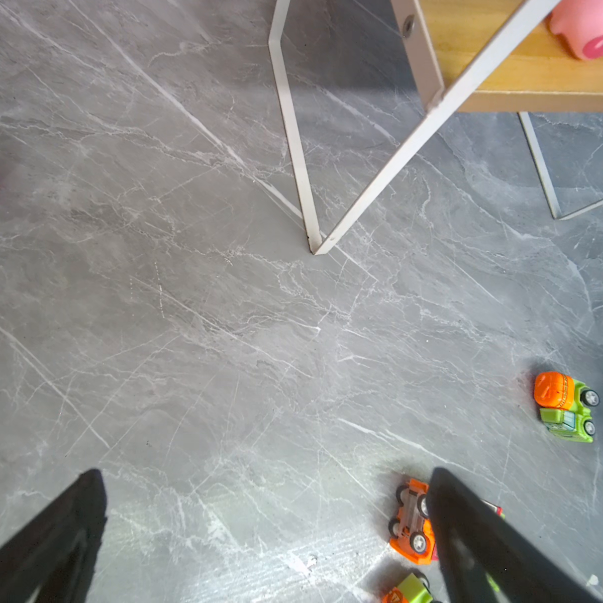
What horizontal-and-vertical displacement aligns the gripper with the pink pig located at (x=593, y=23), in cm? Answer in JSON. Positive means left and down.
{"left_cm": -13.9, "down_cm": -12.0}

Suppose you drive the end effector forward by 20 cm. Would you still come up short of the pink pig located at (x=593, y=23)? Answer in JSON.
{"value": false}

